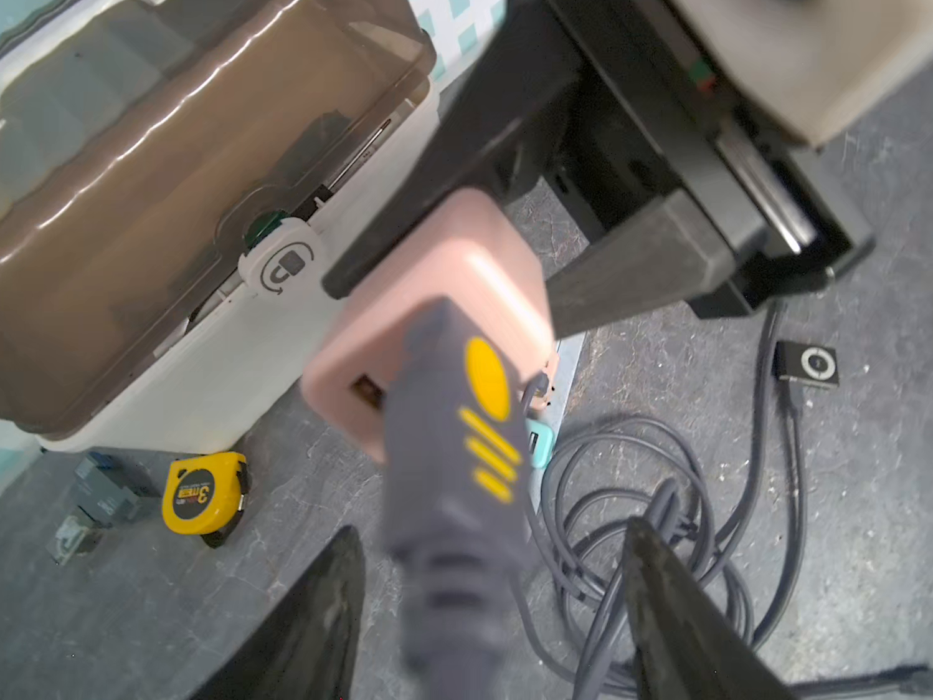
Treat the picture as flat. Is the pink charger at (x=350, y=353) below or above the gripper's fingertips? above
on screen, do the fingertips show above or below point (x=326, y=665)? above
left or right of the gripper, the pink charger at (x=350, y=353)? left
